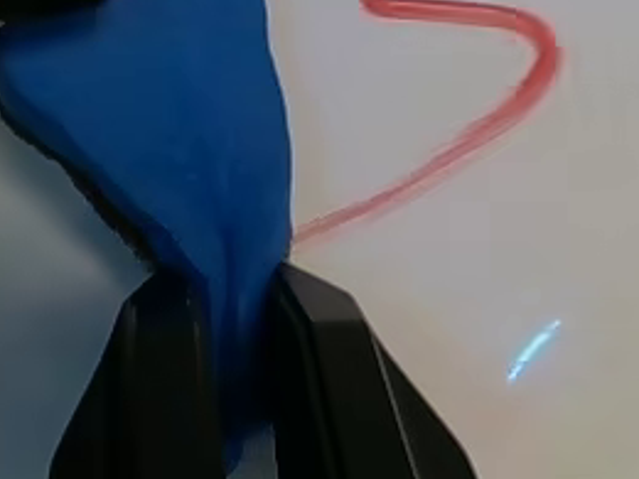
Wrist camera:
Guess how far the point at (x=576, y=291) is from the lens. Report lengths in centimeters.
around 16.2 centimeters
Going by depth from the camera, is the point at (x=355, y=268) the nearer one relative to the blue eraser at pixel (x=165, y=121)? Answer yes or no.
no
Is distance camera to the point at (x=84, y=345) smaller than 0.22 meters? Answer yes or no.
yes
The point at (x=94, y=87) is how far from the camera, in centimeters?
around 12.3 centimeters
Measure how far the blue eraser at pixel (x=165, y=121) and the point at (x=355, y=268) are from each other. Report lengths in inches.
around 2.0 inches
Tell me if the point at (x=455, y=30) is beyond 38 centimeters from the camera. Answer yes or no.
no
